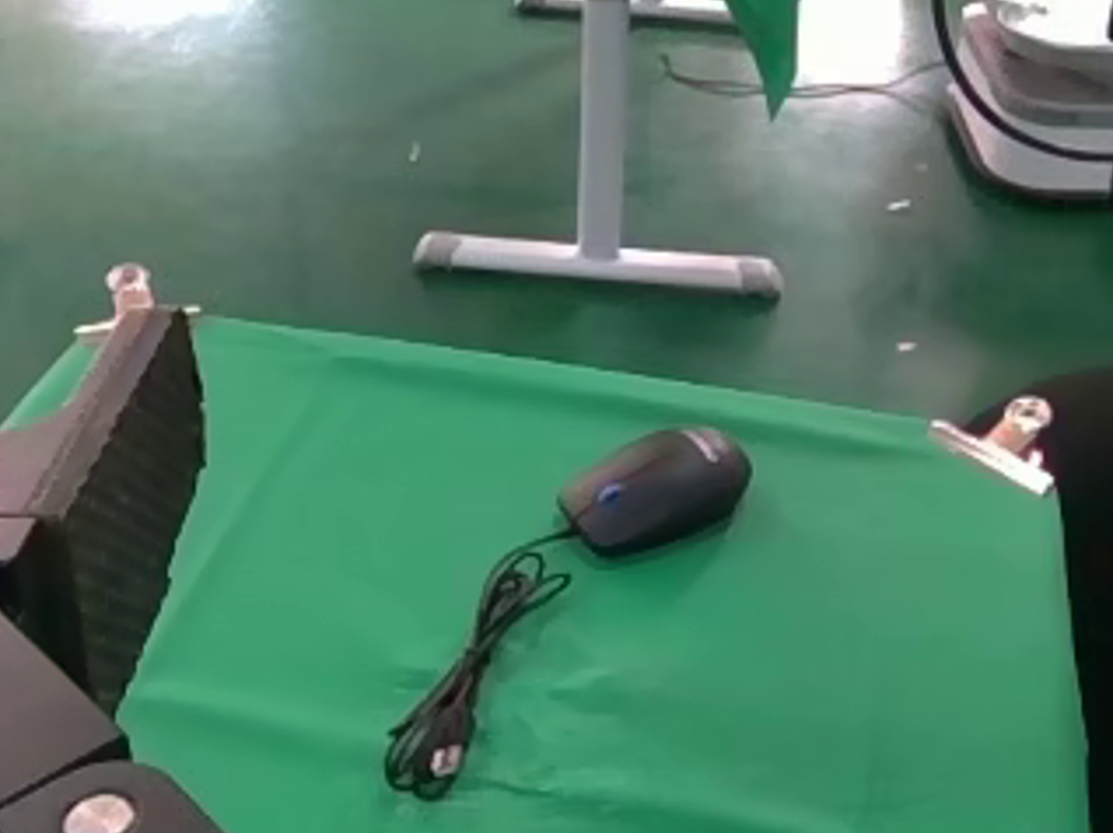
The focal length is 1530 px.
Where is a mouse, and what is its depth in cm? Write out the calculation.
Position in the image: (659, 491)
Endpoints: (575, 532), (744, 448)
Size in the image = sqrt((744 - 575)^2 + (532 - 448)^2) = 189 px
Physical size: about 10.5 cm
Distance = focal length * physical size / size in the image = 1530 * 10.5 / 189 = 85.0 cm
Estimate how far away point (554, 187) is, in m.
2.872
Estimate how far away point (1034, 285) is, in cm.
262.1
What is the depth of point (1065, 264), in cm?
268.1
